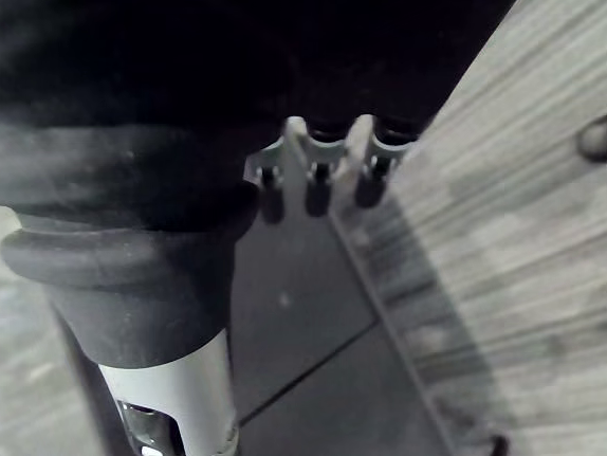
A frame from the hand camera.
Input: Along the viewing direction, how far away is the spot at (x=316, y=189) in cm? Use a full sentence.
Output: The photo places the spot at (x=316, y=189) at a depth of 16.1 cm.
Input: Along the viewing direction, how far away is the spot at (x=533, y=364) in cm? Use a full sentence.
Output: The photo places the spot at (x=533, y=364) at a depth of 54.1 cm.
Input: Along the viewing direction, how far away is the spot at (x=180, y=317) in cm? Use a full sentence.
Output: The photo places the spot at (x=180, y=317) at a depth of 5.9 cm.
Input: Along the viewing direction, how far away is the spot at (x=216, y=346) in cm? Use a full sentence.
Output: The photo places the spot at (x=216, y=346) at a depth of 6.8 cm.
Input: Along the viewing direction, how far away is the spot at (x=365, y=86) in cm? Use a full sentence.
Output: The photo places the spot at (x=365, y=86) at a depth of 7.2 cm.
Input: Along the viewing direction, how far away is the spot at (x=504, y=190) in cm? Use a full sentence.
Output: The photo places the spot at (x=504, y=190) at a depth of 53.5 cm.
